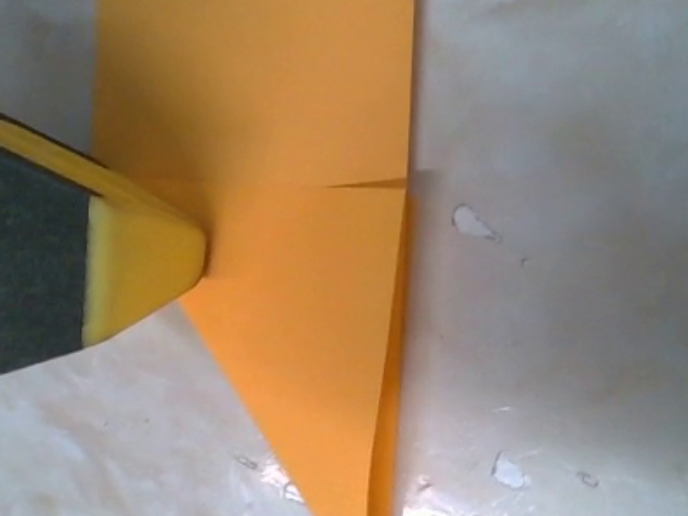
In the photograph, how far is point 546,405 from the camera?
14.4cm

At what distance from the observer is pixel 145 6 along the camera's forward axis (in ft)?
0.63

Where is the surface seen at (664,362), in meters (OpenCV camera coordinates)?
(0.062, 0.020, 0.135)

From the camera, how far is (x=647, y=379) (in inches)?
5.36

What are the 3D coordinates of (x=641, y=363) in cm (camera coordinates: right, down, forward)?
(5.8, 2.1, 13.7)

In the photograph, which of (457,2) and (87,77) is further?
(87,77)

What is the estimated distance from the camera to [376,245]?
0.523 feet

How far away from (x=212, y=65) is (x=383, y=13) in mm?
48

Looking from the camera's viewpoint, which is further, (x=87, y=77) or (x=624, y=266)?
(x=87, y=77)

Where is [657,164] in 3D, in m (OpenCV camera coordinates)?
(0.060, -0.018, 0.136)

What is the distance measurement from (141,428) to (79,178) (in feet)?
0.26

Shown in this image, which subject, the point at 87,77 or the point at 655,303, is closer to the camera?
the point at 655,303

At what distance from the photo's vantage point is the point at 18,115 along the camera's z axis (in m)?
0.21

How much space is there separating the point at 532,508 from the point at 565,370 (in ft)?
0.10

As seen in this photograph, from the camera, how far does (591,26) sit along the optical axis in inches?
5.57

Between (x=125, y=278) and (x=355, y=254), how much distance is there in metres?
0.05

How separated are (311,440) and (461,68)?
93mm

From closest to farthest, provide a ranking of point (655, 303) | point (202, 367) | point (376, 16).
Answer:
point (655, 303), point (376, 16), point (202, 367)

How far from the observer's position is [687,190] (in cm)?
13.4

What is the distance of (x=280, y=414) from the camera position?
0.17m

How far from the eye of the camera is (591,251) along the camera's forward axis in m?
0.14

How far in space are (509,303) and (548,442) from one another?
0.03 meters

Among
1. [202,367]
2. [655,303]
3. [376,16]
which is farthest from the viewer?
[202,367]
